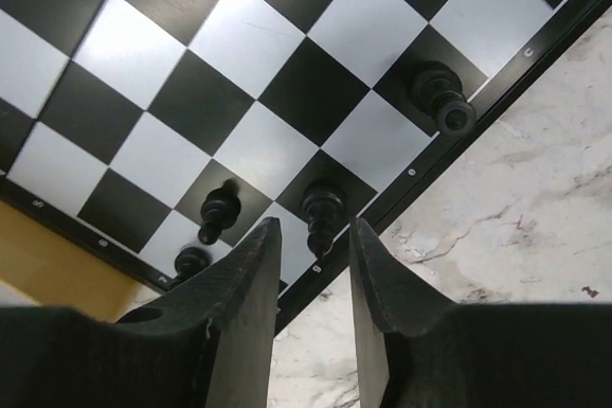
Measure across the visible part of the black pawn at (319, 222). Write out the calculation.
Actual size ≈ 1.4 cm
Endpoints: (307, 222), (341, 222)
Size in the image = 341 − 307 = 34 px
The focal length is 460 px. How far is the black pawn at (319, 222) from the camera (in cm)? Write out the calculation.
Distance from the camera = focal length × actual size / size in the image = 460 × 1.4 / 34 = 18.9 cm
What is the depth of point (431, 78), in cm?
16.7
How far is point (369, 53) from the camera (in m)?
0.17
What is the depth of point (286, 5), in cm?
16.3
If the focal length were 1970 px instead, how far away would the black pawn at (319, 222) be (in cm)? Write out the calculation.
Distance from the camera = focal length × actual size / size in the image = 1970 × 1.4 / 34 = 81.1 cm
